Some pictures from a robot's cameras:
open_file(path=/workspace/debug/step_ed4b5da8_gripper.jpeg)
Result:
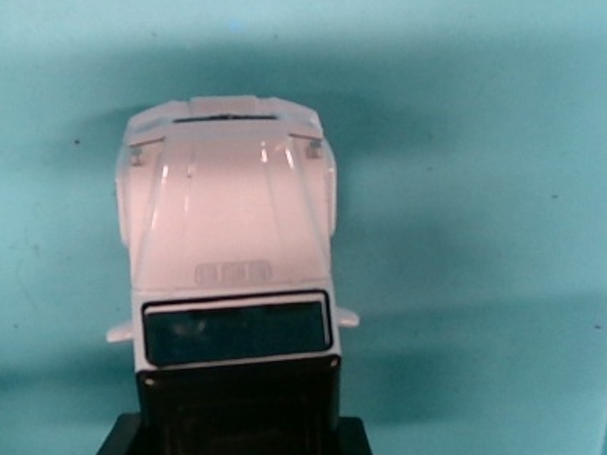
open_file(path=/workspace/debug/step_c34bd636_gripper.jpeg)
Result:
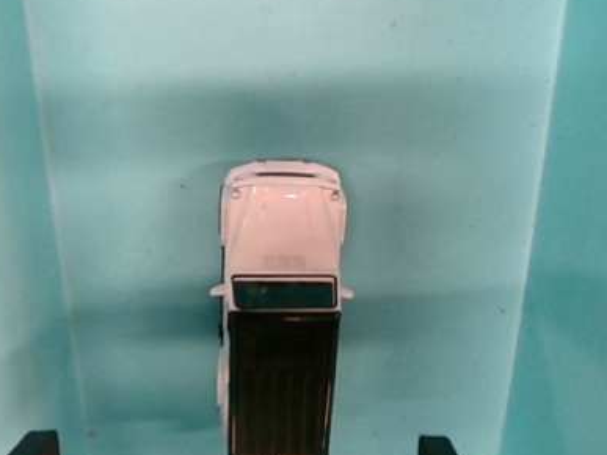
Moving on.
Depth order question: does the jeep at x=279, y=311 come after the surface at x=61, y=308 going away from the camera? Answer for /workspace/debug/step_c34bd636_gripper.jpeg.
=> No.
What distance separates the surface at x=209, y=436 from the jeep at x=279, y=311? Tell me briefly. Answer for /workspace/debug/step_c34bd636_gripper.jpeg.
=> Best guess: 4.8in.
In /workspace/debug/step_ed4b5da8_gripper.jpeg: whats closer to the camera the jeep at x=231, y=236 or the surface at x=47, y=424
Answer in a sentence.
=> The nearer one is the jeep at x=231, y=236.
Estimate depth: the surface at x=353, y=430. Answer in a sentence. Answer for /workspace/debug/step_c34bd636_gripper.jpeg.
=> Its depth is about 12.4in.
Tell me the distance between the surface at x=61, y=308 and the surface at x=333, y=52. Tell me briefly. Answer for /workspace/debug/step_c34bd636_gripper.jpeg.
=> Around 6.4in, point to point.
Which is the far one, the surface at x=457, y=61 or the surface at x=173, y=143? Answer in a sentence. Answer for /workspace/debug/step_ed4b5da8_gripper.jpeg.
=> The surface at x=457, y=61 is further away.
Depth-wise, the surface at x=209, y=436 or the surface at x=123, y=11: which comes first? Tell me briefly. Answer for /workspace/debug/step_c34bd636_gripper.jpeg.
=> The surface at x=123, y=11, it seems.
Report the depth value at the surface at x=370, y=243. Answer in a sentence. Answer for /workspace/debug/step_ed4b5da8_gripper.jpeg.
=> It's about 6.9in away.
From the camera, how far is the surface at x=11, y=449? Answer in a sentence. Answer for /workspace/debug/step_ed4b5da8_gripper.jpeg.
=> Its depth is about 7.5in.
